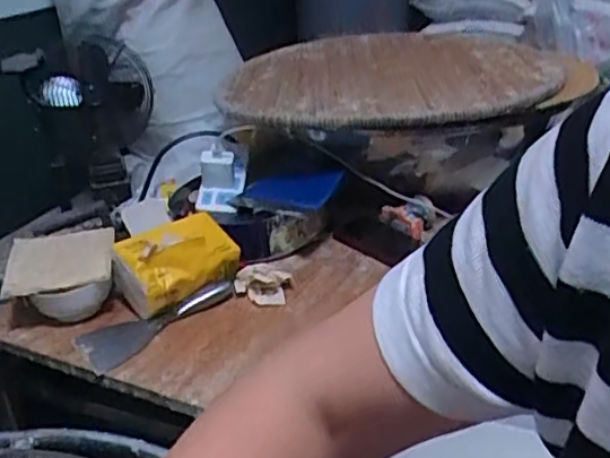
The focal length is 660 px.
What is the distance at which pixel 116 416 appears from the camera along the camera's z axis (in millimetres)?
1109

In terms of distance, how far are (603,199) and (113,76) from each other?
113.1 centimetres

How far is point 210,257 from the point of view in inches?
36.10

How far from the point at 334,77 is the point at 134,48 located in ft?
1.310

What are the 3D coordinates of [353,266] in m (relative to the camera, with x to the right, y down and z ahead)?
(0.072, 0.056, 0.996)

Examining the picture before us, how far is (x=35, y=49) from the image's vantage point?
1.078m

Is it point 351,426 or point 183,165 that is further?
point 183,165

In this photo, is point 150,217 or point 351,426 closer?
point 351,426

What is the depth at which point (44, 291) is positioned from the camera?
2.855 feet

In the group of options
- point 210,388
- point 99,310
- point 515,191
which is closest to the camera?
point 515,191

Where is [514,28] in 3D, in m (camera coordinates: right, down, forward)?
(0.619, -0.591, 1.956)

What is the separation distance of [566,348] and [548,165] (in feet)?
0.251

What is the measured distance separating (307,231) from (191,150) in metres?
0.340

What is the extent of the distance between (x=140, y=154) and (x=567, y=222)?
1.199 meters

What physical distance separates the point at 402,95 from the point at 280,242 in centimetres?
29.9

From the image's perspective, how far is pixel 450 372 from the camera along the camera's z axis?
1.024ft

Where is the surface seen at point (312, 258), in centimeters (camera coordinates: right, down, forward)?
(1.1, 4.5, 102.1)

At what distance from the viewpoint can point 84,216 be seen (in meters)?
1.113

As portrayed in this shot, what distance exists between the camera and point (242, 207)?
1062 mm

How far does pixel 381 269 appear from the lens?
3.231 feet

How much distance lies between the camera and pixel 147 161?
4.546 ft

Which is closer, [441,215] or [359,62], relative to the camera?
[441,215]

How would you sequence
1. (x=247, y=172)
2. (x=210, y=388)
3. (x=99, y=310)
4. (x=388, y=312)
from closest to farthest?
(x=388, y=312) → (x=210, y=388) → (x=99, y=310) → (x=247, y=172)
